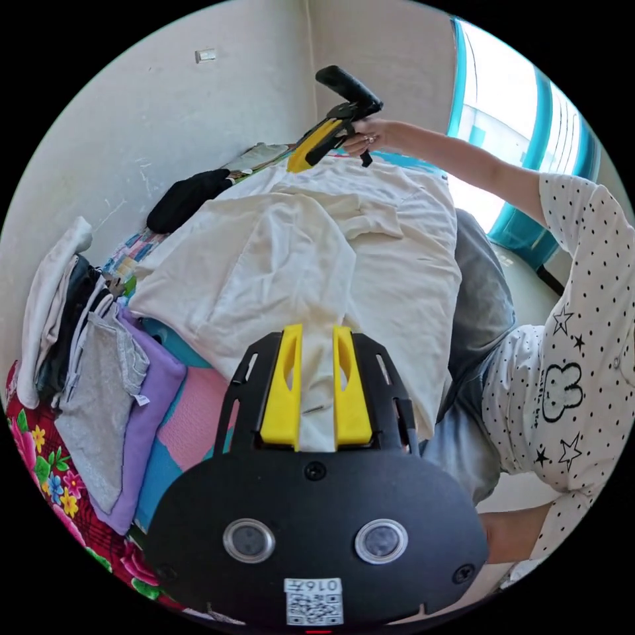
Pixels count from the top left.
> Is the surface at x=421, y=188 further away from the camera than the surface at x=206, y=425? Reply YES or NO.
YES.
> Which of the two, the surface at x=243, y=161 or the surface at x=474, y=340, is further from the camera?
The surface at x=243, y=161, by depth.
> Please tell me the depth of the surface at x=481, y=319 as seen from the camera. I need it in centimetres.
It's about 37.2 cm away.
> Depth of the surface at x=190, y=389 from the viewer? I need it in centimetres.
It's roughly 21.5 cm from the lens.
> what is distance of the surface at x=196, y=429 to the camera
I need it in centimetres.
Looks like 19.1 cm.
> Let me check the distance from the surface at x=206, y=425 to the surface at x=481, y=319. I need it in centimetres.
Roughly 60.9 cm in a straight line.
